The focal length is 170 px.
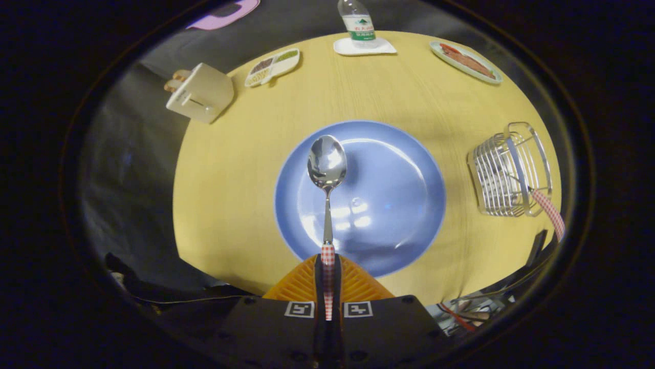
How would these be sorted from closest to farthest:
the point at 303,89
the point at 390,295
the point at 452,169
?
1. the point at 390,295
2. the point at 452,169
3. the point at 303,89

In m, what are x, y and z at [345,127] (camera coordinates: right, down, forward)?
(0.019, -0.098, 0.211)

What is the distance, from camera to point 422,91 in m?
0.206

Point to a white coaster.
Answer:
(364, 47)

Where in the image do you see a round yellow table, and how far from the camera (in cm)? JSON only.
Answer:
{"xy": [235, 169], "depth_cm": 28.9}

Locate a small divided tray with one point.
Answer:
(272, 66)

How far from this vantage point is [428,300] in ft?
0.525

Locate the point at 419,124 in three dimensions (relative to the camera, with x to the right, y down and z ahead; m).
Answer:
(0.129, -0.113, 0.203)

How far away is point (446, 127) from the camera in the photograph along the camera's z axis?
19.1cm

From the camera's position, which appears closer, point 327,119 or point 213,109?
point 327,119

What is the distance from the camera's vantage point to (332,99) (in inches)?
9.70

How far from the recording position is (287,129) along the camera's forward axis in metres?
0.262

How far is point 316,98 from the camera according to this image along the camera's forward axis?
0.841 ft

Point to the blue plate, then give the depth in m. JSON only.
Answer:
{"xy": [399, 205], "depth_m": 0.194}

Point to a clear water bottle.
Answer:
[357, 23]

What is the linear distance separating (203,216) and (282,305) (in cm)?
37.5

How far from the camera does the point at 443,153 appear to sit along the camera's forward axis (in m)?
0.189

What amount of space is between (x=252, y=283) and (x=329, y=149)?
306mm

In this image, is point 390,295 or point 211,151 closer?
point 390,295

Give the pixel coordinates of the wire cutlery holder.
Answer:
(504,174)

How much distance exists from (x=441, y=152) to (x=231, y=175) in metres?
0.367

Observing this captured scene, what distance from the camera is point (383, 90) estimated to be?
8.88 inches

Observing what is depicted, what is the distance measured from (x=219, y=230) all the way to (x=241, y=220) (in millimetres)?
83
